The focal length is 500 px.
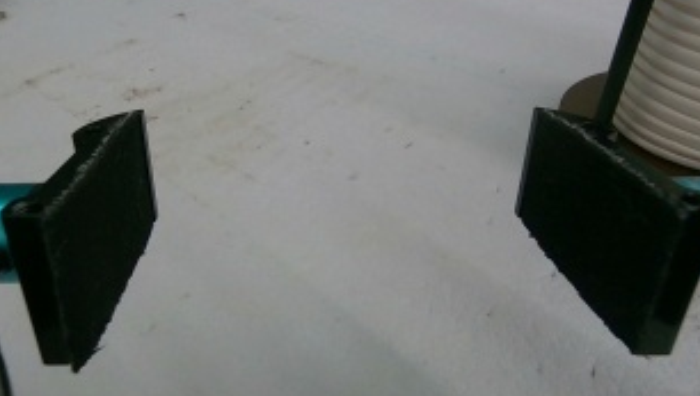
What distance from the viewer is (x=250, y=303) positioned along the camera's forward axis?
156 millimetres

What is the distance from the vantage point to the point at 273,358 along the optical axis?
0.142 metres

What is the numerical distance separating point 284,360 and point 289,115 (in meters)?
0.129

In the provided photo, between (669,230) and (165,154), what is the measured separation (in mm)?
190

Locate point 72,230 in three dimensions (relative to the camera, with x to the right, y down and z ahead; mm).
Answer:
(-42, 5, 72)

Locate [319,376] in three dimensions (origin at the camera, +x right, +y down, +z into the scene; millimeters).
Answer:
(-9, 48, 138)

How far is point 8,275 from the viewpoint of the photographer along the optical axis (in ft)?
0.231

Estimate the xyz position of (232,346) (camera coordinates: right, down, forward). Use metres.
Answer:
(-0.034, 0.043, 0.144)

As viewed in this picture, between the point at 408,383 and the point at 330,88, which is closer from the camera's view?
the point at 408,383

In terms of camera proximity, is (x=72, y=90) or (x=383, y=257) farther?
(x=72, y=90)

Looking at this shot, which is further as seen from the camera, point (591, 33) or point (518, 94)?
point (591, 33)

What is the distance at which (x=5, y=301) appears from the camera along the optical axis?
0.154m

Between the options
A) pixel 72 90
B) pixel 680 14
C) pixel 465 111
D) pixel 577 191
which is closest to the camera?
pixel 577 191

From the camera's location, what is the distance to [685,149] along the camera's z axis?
18.5cm

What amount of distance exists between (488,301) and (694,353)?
53 millimetres

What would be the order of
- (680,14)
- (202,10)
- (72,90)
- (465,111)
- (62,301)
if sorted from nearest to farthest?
(62,301), (680,14), (465,111), (72,90), (202,10)

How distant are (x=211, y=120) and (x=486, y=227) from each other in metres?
0.136

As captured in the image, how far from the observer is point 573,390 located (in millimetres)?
137

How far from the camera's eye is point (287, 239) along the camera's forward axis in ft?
0.579

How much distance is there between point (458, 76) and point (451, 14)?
0.089 meters

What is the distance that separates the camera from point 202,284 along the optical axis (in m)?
0.161

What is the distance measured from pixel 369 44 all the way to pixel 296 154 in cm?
11.7

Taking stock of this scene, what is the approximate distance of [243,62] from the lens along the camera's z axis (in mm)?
283
